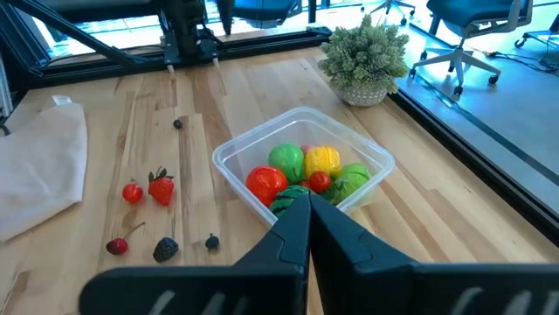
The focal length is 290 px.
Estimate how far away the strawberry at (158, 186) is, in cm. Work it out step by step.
Physical size: about 3.0 cm
Edges: (149, 186), (173, 186)
Apparent size = 173 - 149 = 24 px
Depth = focal length * physical size / apparent size = 290 * 3.0 / 24 = 36.2 cm
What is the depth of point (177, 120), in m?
0.507
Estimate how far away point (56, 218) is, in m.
0.367
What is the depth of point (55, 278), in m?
0.307
